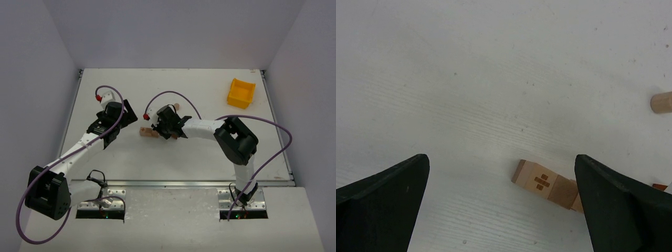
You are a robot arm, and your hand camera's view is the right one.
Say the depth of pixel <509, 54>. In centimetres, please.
29.9
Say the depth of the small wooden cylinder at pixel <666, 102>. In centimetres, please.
33.2
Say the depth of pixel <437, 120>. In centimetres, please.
27.1
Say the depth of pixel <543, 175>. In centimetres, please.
25.6
